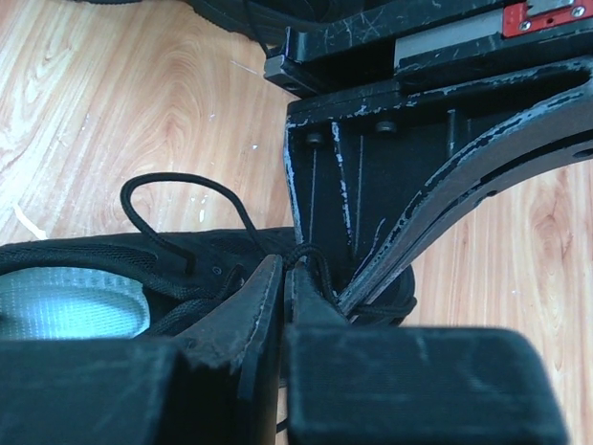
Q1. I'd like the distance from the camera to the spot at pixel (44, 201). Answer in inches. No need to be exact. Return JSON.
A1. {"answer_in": 10}

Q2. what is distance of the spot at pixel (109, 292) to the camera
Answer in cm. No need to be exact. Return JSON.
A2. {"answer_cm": 22}

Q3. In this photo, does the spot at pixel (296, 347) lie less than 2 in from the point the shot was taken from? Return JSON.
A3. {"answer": true}

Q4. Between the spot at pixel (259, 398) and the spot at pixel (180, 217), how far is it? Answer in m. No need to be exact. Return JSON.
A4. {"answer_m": 0.23}

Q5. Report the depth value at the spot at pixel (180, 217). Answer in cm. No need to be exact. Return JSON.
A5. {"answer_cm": 29}

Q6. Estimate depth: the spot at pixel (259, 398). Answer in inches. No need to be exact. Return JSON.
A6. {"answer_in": 3}

